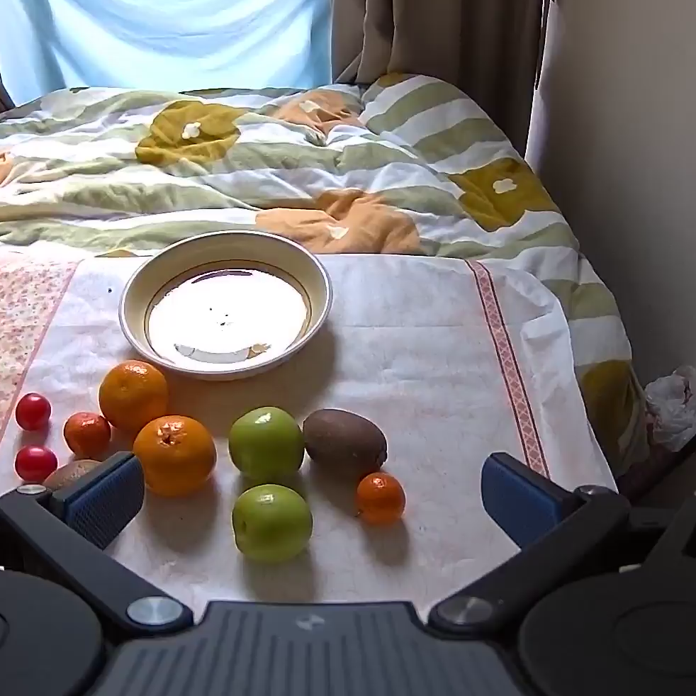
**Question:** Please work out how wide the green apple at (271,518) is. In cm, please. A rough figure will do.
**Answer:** Approximately 5cm

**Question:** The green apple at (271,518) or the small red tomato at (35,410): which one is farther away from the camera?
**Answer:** The small red tomato

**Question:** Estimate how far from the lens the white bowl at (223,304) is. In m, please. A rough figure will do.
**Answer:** Approximately 0.53m

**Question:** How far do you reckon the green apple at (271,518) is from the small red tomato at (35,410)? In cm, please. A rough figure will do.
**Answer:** Approximately 24cm

